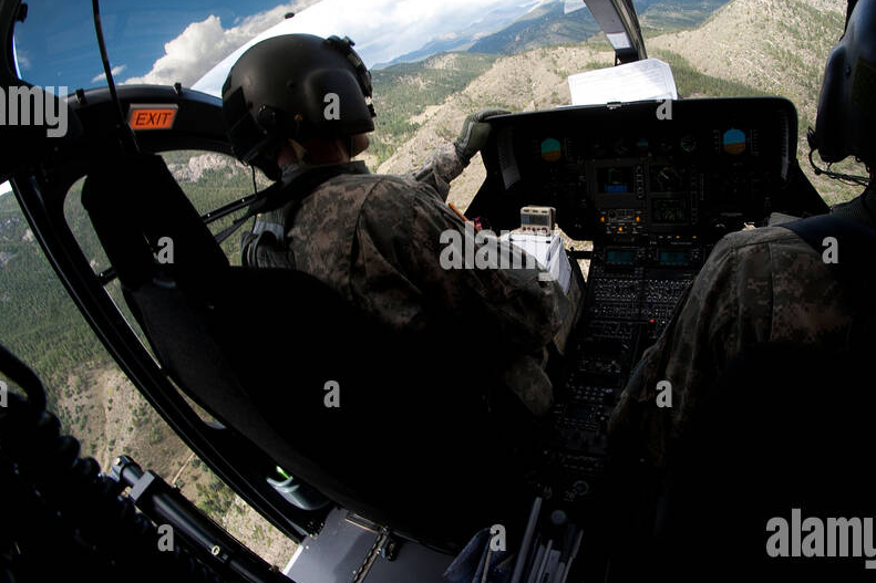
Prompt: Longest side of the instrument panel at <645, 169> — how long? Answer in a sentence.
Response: The true length of the instrument panel at <645, 169>, not its pixel size, is 0.95 metres.

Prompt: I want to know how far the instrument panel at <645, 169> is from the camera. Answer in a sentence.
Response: The instrument panel at <645, 169> lies at roughly 2.14 metres from the camera.

